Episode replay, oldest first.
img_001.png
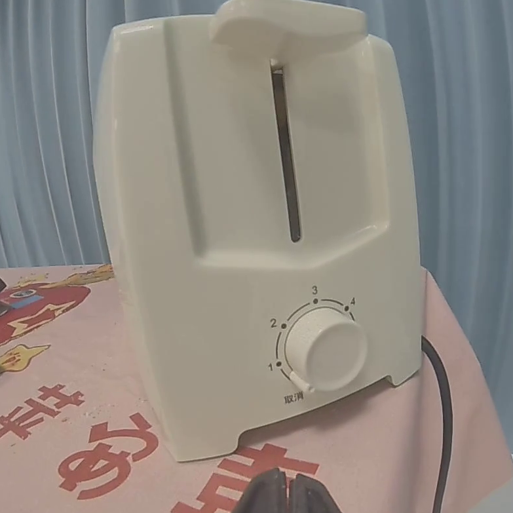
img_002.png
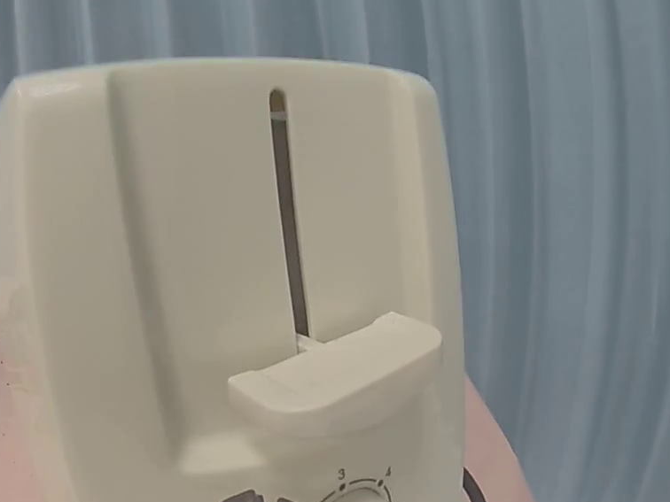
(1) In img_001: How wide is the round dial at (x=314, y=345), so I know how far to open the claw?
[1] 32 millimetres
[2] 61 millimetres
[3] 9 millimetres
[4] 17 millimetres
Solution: 1
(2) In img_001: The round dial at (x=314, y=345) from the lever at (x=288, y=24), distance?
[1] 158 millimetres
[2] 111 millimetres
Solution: 2
